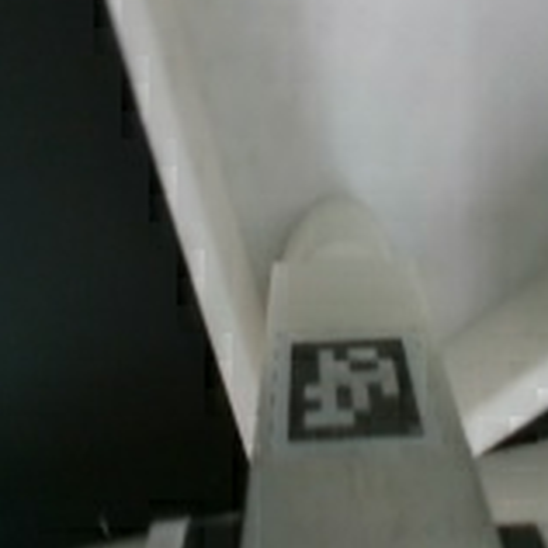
Operator: What's nearer the camera in this picture, pixel x=112, y=306 or pixel x=515, y=19?
Robot: pixel x=515, y=19
Operator: Quick one: pixel x=393, y=362 nearer the lens than pixel x=147, y=483?
Robot: yes
Operator: I need the actual distance from pixel x=119, y=341 to pixel x=147, y=483, not the on-screen one.
Robot: 2.6 cm
Operator: Looking at this photo, what's the depth of pixel x=43, y=213?
Robot: 15.2 cm
Operator: From this vantage point, how far off is pixel x=19, y=5?
Robot: 14.2 cm
Operator: the depth at pixel x=119, y=341?
Robot: 15.6 cm
